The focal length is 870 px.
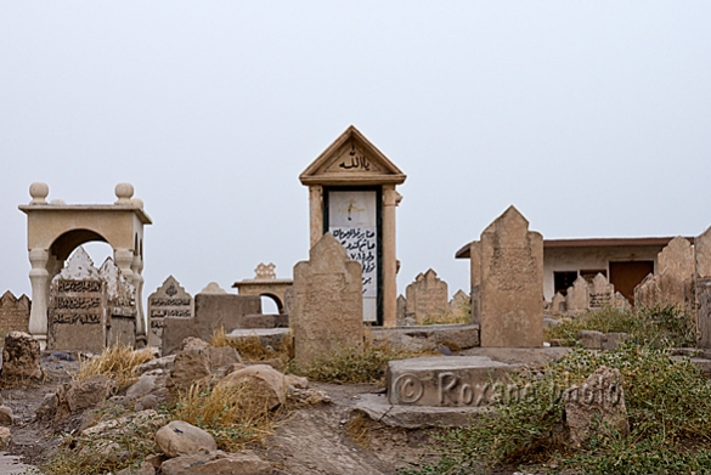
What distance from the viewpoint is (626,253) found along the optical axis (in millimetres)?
30715

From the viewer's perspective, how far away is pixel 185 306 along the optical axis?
73.1 ft

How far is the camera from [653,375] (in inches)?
232

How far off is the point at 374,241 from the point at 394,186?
100cm

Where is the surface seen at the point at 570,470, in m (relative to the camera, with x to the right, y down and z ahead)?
(1.25, 1.36, 5.06)

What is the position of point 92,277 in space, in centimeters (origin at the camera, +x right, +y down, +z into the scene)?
(-499, 76, 1653)

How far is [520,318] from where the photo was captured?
11490 mm

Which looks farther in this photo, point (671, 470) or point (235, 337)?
point (235, 337)

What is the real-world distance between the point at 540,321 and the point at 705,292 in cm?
216

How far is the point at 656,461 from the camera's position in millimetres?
5011

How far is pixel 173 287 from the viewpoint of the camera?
22388 millimetres

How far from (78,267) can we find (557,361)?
11.9 metres

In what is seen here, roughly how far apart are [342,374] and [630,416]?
4368 mm

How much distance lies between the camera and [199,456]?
529 cm

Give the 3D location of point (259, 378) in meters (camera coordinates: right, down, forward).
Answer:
(-0.78, 1.14, 7.05)

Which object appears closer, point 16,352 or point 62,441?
point 62,441

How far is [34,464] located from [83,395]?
6.46 feet

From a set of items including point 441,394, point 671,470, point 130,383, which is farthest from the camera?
point 130,383

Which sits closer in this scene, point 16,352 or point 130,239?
point 16,352

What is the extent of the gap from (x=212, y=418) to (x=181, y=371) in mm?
1268

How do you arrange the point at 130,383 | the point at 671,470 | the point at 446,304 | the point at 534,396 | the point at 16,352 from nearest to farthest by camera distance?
the point at 671,470, the point at 534,396, the point at 130,383, the point at 16,352, the point at 446,304

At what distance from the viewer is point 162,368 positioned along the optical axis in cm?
974

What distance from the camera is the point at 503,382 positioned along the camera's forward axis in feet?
24.0
